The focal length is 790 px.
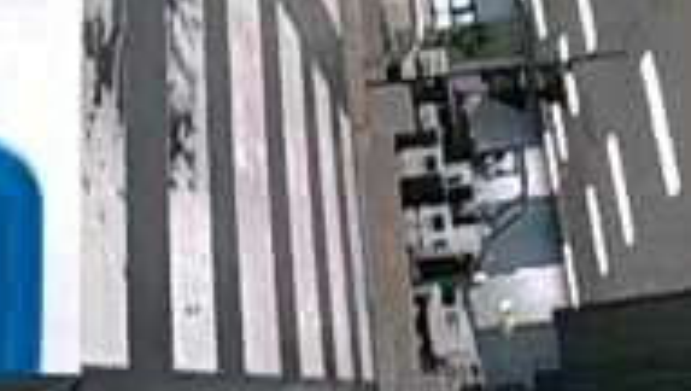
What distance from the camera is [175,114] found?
113.44 inches

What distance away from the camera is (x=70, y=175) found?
59.3 centimetres

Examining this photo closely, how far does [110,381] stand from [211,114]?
53.97 inches

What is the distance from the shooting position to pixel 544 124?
8412 mm

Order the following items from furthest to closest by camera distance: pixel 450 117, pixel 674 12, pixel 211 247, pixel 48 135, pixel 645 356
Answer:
pixel 450 117, pixel 674 12, pixel 211 247, pixel 645 356, pixel 48 135

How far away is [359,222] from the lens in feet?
22.048

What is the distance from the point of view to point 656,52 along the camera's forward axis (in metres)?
6.352

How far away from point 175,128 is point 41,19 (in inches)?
91.43

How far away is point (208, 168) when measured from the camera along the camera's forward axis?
315.9cm

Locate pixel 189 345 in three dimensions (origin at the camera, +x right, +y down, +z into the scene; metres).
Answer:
(-0.537, 0.517, 2.758)

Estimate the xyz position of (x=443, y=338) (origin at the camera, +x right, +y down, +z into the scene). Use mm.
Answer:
(1124, 1631, 9082)

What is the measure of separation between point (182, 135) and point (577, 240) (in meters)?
6.575

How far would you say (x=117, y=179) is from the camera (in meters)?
2.381

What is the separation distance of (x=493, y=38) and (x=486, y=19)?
20.6 centimetres

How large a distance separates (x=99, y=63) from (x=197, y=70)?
845 millimetres

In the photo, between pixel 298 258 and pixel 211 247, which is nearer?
pixel 211 247

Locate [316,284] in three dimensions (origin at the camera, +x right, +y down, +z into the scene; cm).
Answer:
(-17.3, 53.2, 480.4)

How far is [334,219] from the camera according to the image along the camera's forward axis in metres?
5.570

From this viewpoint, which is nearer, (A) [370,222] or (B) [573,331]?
(B) [573,331]

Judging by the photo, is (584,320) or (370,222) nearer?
(584,320)

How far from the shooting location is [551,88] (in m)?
7.136

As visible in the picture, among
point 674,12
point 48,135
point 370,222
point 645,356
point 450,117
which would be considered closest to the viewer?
point 48,135

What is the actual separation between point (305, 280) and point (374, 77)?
138.64 inches
